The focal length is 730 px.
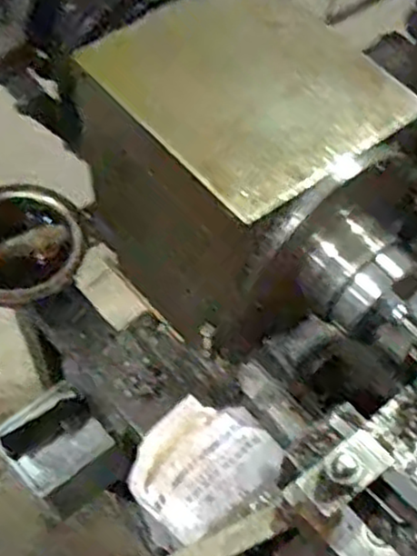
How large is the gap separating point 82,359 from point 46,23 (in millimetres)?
301

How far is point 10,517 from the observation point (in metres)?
1.30

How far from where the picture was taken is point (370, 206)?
2.414 ft

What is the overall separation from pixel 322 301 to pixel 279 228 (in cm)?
6.1

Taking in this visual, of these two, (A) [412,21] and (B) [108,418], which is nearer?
(B) [108,418]

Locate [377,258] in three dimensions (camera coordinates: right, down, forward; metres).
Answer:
(0.107, -0.011, 0.464)

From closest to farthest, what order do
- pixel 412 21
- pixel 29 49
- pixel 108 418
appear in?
pixel 29 49, pixel 108 418, pixel 412 21

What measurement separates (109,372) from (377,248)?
339 millimetres

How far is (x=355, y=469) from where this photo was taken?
1.249 feet

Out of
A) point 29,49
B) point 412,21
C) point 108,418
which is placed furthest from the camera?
point 412,21

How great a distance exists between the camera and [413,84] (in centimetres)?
70.1

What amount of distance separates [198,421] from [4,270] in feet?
0.78

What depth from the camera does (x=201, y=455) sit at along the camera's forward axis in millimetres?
631

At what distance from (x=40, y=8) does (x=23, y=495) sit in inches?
38.39

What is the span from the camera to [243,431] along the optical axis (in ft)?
2.05

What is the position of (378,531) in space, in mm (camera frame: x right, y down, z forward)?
(102, 152, 419)

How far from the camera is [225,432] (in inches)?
24.68

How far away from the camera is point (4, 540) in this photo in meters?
1.28

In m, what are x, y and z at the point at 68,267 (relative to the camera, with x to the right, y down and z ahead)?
(-0.133, -0.008, 0.704)

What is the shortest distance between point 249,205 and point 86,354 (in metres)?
0.34

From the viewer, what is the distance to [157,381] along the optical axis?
69.7 cm

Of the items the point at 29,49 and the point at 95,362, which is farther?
the point at 95,362
